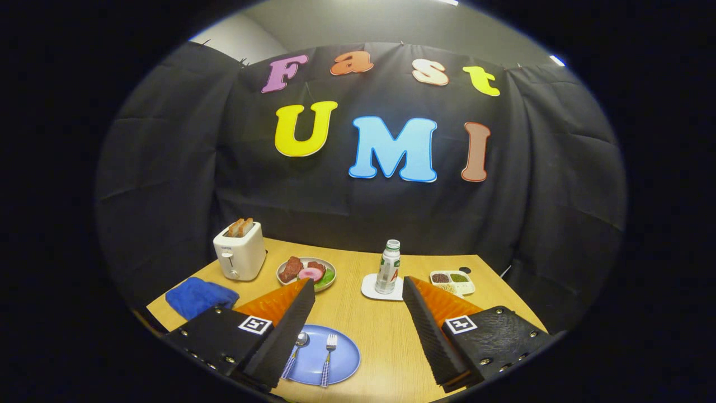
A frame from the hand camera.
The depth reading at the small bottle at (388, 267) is 484 millimeters.
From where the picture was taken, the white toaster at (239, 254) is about 452 millimeters away.
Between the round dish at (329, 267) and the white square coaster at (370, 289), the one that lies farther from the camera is the round dish.
